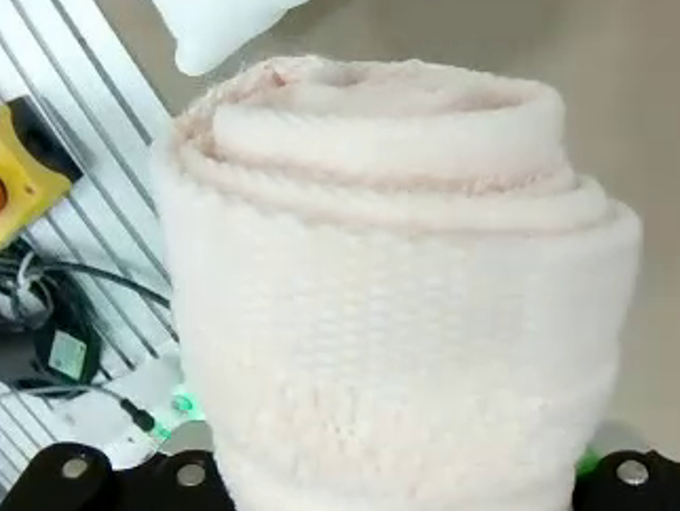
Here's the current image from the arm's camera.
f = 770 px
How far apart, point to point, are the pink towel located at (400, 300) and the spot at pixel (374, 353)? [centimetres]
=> I get 0.7 centimetres.
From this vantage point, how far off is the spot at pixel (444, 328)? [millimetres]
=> Somewhere near 84 millimetres.
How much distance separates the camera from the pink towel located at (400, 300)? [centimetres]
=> Looks like 8.3 centimetres.
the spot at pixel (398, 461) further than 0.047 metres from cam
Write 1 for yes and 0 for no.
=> 1
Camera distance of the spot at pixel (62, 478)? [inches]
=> Approximately 4.2 inches.
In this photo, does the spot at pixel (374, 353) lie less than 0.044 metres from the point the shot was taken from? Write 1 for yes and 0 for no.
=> 0
